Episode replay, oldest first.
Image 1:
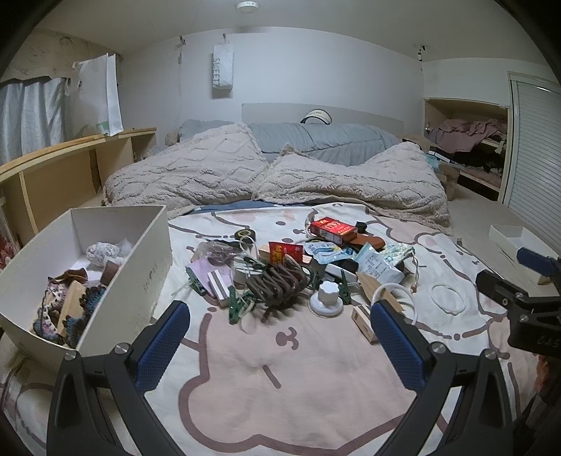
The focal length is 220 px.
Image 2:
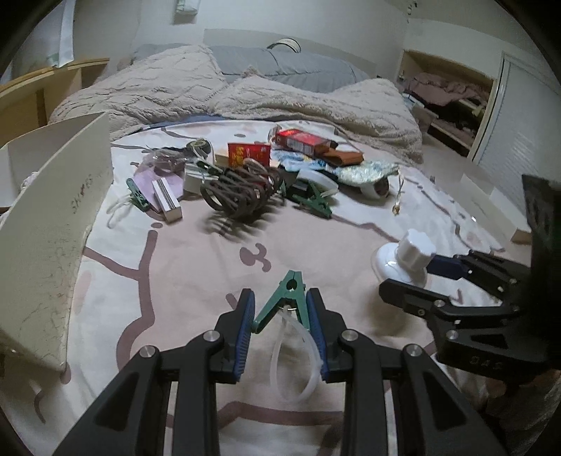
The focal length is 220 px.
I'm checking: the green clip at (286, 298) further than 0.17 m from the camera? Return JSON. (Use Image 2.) {"value": false}
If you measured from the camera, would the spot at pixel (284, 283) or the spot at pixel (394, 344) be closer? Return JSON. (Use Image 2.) {"value": "spot at pixel (284, 283)"}
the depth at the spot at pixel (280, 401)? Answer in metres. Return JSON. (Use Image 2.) {"value_m": 0.116}
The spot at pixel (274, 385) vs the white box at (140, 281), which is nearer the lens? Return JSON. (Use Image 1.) {"value": "spot at pixel (274, 385)"}
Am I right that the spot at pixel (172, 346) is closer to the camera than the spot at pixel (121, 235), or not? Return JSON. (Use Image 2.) {"value": true}
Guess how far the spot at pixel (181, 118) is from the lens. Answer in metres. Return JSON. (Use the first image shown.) {"value_m": 1.076}
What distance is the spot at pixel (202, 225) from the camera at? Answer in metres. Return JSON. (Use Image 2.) {"value_m": 0.230}
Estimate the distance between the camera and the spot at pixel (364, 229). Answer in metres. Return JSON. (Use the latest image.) {"value_m": 0.260}
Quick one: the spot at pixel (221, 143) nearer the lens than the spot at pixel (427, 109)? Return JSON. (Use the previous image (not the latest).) {"value": true}
